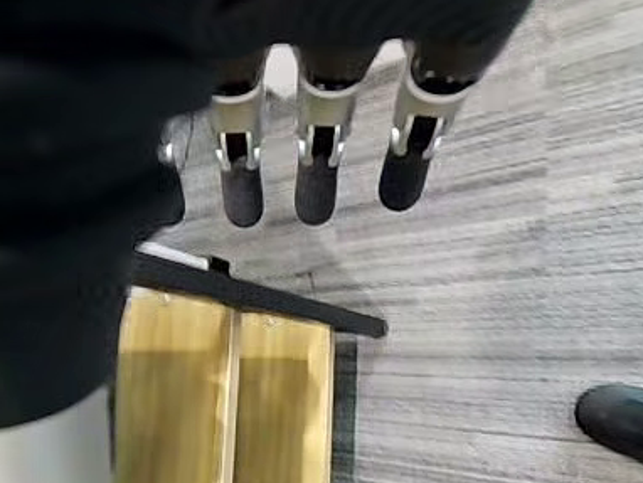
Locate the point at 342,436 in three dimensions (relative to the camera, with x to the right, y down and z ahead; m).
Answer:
(0.030, 0.258, 0.696)

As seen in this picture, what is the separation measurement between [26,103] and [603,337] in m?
0.646

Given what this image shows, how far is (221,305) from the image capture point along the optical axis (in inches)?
18.47

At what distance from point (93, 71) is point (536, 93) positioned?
2.339ft

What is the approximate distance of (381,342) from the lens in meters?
0.704

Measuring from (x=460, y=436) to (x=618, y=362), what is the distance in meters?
0.172

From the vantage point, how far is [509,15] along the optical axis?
0.242 ft

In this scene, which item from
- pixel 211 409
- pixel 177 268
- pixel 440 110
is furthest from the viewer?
pixel 211 409

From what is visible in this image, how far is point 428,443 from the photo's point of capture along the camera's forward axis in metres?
0.646

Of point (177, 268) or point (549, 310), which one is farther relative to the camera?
point (549, 310)

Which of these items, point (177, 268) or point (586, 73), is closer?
point (177, 268)

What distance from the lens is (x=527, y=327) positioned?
633 mm

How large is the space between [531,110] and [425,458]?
41.7 centimetres

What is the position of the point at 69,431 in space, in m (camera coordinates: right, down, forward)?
(-0.028, 0.021, 0.054)

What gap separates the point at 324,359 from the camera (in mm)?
621

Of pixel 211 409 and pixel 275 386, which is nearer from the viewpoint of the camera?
pixel 211 409

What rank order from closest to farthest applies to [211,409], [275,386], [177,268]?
[177,268] → [211,409] → [275,386]

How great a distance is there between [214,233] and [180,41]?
0.848m

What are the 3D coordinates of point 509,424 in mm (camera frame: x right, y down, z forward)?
(203, 203, 614)

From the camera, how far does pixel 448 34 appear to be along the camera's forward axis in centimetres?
7.0

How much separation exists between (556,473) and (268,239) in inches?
18.59

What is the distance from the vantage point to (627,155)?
0.636 meters

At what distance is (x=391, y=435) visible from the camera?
0.668m
